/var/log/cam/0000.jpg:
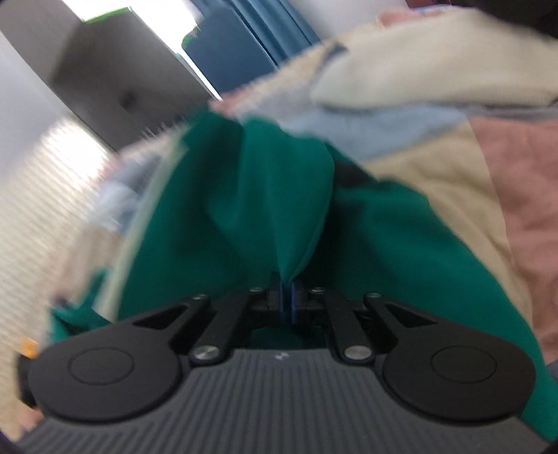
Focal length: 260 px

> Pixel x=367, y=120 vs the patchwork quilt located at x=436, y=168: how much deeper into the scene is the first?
Approximately 10.7 centimetres.
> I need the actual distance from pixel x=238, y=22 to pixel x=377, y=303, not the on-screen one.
It comes to 148.9 centimetres.
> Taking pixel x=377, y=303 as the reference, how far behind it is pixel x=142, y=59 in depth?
About 108.6 centimetres.
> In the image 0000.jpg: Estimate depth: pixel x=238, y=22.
I'd estimate 107.0 centimetres.
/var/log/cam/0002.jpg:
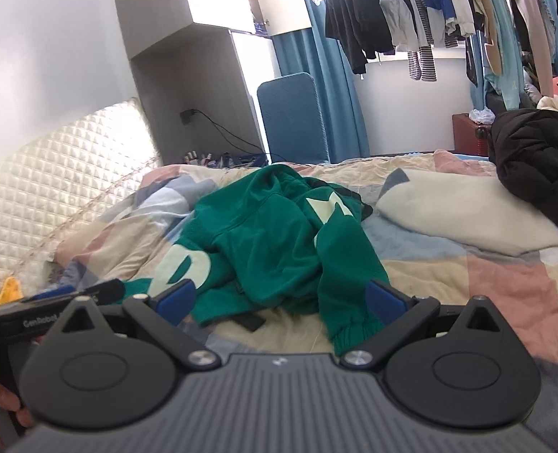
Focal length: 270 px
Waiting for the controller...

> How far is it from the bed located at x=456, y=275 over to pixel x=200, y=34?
Approximately 167.1 centimetres.
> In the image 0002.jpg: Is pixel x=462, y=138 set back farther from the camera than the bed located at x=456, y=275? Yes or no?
yes
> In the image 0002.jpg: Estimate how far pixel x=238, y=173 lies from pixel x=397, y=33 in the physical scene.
About 136.6 centimetres, straight-line.
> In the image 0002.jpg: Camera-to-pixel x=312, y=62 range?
Looks like 206.3 centimetres.
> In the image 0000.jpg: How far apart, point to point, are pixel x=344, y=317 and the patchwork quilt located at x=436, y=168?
It's about 19.5 centimetres.
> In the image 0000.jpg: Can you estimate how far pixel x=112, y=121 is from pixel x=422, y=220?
That's roughly 167.1 centimetres.
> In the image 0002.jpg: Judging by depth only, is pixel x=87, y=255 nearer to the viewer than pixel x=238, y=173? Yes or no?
yes
